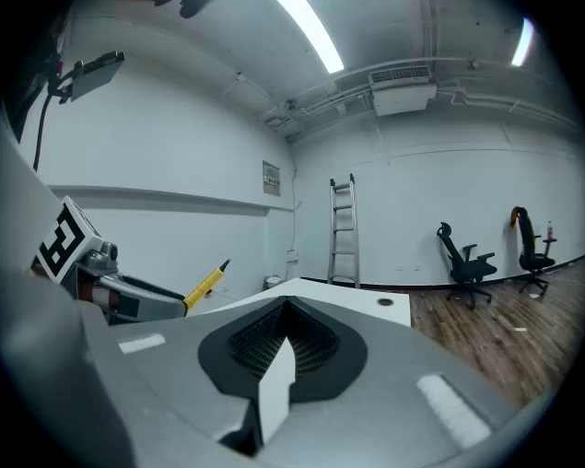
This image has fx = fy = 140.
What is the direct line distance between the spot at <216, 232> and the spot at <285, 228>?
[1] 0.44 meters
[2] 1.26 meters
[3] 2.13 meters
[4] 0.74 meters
[2]
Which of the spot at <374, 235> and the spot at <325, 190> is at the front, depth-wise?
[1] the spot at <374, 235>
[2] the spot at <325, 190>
[1]
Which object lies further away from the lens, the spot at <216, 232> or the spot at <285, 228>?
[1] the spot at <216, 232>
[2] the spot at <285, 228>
[2]
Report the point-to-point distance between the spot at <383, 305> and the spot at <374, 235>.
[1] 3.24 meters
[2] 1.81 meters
[2]
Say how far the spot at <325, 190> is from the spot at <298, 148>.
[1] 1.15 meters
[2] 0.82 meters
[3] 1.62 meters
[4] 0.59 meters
[1]
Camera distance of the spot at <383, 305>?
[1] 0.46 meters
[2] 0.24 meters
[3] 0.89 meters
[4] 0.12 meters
[1]
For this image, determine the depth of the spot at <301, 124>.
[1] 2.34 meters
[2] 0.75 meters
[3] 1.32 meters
[1]
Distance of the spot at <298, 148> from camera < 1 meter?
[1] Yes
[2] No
[2]
